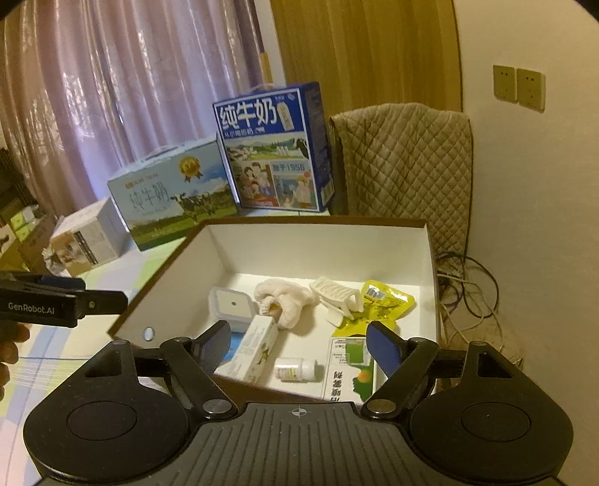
Prompt: Distance of the white clip located at <335, 294> from the lens (mm)? Just the number.
Response: 352

Prompt: Between point <241, 294> and the small white pill bottle located at <295, 369>, what's closest to the camera?
Response: small white pill bottle located at <295, 369>

Prompt: In the actual world, the tall white carton located at <256, 349> is how far from the green-and-white box located at <350, 374> (mm)? Just the number.
Response: 114

Prompt: what is distance of the yellow sachet located at <382, 303> to the camera
(in mm) Just the number.
Response: 372

Prompt: How far apart are the small white pill bottle located at <295, 369> and the white plug adapter located at <231, 304> in real space, point to point (mm)? Just the number.
Response: 135

Prompt: Is the white plug adapter located at <231, 304> nearer the camera than the green-and-white box located at <350, 374> is? Write 1 for yes and 0 for no.
Response: 0

Prompt: At what distance from the camera does the rolled white sock located at <286, 300> appear (mm)? Just the number.
Response: 356

Prompt: Does the gap between the lens and point <389, 420> exceed 22 mm? Write 1 for yes and 0 for no.
Response: 1

